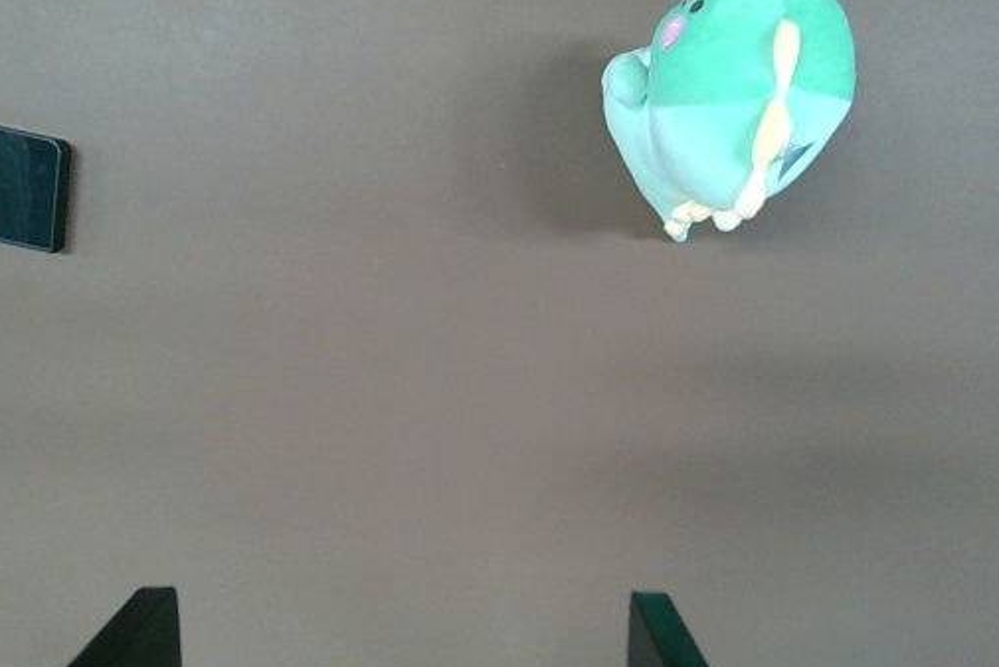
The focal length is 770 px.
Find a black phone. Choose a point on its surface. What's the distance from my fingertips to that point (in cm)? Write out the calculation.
Where the fingertips would meet: at (411, 610), depth ~ 16.4 cm
Black phone: at (14, 194), depth ~ 56.6 cm
Forward = object depth - fingertip depth = 56.6 - 16.4 = 40.2 cm
Right of the fingertips ~ -32.3 cm
Down from the fingertips ~ -16.2 cm
Distance = sqrt(forward**2 + right**2 + down**2) = sqrt(40.2**2 + (-32.3)**2 + (-16.2)**2) = 54.1 cm
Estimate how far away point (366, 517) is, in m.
0.622
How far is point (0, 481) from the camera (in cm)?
63.2
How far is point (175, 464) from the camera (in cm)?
62.0
